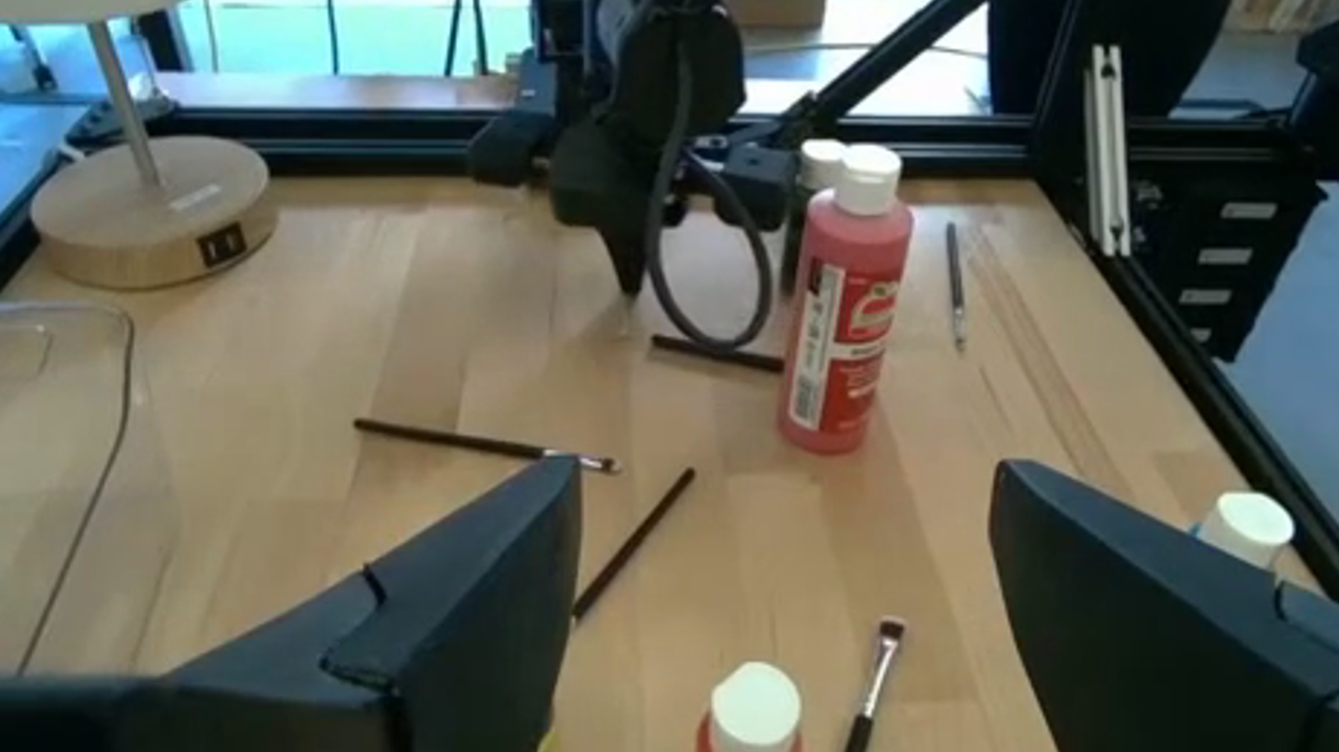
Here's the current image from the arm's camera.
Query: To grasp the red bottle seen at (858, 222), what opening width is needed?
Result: 45 mm
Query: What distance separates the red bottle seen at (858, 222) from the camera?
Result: 421 mm
